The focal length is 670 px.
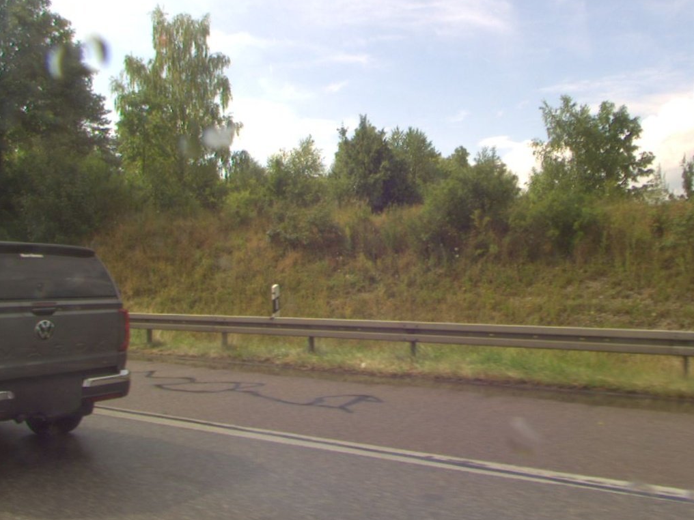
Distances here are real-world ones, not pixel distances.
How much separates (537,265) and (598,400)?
29.7 ft

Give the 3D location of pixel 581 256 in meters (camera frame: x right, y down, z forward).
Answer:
(5.91, -0.10, 16.58)

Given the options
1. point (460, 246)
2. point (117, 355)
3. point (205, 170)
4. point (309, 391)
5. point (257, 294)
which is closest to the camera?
point (117, 355)

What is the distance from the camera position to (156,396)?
28.1 ft

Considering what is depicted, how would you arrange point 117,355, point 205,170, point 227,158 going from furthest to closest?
point 227,158 > point 205,170 > point 117,355

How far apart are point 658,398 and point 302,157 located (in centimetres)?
3812

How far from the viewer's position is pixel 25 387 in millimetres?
5263

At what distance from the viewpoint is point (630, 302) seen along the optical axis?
1464 cm

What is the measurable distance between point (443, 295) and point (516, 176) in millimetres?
4348

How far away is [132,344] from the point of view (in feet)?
20.1

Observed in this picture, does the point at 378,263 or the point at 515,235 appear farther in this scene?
the point at 378,263

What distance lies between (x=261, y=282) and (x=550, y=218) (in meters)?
8.73

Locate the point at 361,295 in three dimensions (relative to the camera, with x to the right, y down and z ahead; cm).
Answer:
(41, 94, 1826)

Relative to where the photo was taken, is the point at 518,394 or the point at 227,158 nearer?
the point at 518,394

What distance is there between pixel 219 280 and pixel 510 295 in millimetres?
9425

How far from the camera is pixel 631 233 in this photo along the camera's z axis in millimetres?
16199

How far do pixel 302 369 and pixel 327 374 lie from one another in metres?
0.53

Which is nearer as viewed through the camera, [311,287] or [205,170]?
[311,287]

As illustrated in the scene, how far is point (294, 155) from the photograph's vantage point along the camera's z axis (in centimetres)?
4478

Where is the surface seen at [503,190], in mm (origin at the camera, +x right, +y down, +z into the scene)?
(4471, -1924, 18985)

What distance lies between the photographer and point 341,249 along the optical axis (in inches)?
815

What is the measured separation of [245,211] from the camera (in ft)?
79.1

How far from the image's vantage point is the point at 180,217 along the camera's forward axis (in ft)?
87.6
